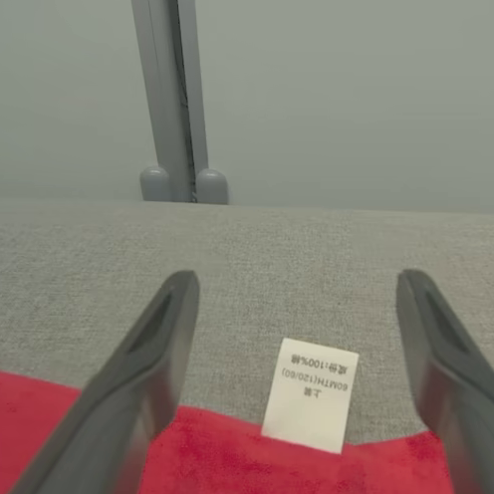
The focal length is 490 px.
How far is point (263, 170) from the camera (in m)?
0.608
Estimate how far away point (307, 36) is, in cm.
51.8
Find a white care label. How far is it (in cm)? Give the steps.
Position in the image: (309, 402)
Edge pixels: (300, 443), (322, 346)
Size in the image = sqrt((322 - 300)^2 + (443 - 346)^2) = 99 px
Actual size: about 3.0 cm
Depth = focal length * actual size / size in the image = 490 * 3.0 / 99 = 14.8 cm
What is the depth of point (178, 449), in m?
0.149
